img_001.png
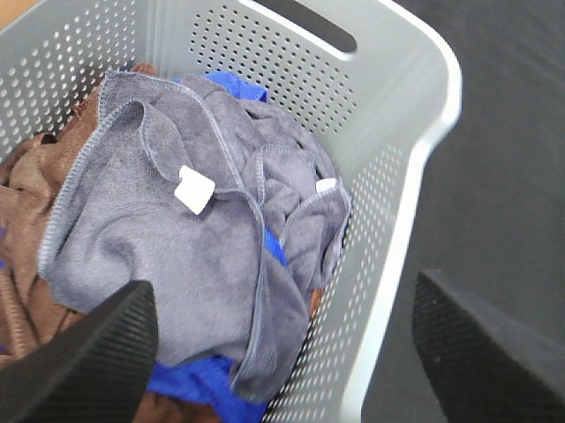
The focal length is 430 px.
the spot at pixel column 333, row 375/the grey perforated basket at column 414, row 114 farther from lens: the grey perforated basket at column 414, row 114
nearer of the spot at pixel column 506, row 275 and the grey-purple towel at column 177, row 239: the grey-purple towel at column 177, row 239
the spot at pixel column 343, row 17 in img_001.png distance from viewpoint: 36 centimetres
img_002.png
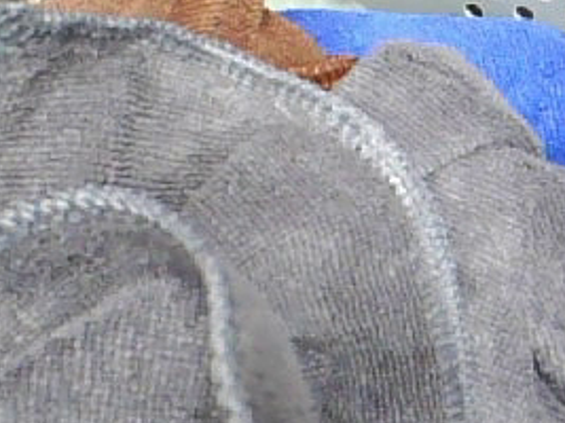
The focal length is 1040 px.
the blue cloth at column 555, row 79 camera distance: 24 centimetres
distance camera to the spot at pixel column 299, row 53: 22 centimetres
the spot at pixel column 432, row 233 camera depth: 19 centimetres
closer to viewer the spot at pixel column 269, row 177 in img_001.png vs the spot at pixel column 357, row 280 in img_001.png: the spot at pixel column 357, row 280 in img_001.png
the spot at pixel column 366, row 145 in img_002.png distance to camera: 18 centimetres
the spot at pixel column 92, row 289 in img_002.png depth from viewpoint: 16 centimetres
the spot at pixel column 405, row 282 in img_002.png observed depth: 19 centimetres
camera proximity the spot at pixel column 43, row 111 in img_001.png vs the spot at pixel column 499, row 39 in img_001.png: the spot at pixel column 43, row 111 in img_001.png
